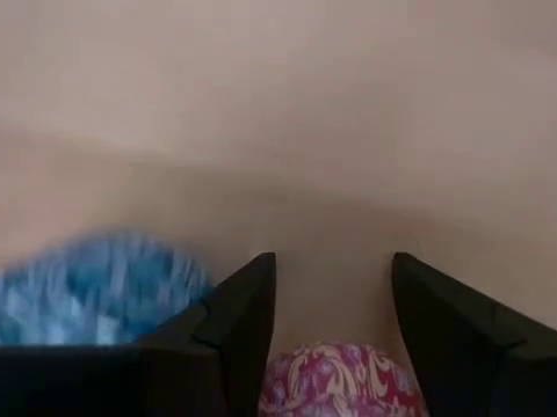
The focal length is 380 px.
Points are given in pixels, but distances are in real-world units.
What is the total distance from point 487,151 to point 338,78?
0.147 ft

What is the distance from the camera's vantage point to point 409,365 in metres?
0.113

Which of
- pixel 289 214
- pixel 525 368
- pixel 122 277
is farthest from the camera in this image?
pixel 289 214

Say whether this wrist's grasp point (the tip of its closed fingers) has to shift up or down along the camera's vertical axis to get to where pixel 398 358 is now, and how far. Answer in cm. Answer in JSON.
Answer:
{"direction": "down", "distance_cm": 2.8}

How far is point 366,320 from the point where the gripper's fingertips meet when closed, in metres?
0.019

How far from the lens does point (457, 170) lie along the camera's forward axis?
0.326 feet

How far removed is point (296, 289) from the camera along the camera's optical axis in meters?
0.114

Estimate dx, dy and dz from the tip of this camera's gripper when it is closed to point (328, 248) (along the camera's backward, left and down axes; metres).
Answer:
(-0.002, 0.003, -0.006)

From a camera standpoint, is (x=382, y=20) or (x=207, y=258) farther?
(x=207, y=258)

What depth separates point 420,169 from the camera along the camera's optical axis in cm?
10.1

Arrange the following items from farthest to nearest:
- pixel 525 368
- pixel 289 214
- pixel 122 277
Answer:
pixel 289 214, pixel 122 277, pixel 525 368

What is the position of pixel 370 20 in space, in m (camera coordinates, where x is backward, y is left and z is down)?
(-0.094, -0.024, -0.048)

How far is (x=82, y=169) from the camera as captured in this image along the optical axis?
116 millimetres

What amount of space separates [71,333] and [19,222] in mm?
58

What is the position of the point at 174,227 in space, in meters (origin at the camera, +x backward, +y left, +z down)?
(-0.116, 0.031, 0.006)

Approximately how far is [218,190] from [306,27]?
5.1cm

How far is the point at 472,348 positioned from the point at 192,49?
0.097 metres

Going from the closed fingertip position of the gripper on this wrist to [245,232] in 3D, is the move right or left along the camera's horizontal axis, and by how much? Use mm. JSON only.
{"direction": "left", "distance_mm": 28}

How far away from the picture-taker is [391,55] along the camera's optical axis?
96mm

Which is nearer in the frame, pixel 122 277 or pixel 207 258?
pixel 122 277

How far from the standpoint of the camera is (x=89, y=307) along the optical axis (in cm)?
8.5

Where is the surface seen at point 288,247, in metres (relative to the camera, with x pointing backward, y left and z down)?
(-0.112, -0.003, 0.011)

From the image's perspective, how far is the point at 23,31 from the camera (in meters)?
0.108

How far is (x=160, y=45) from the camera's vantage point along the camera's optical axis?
104 mm

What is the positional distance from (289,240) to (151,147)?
48 millimetres
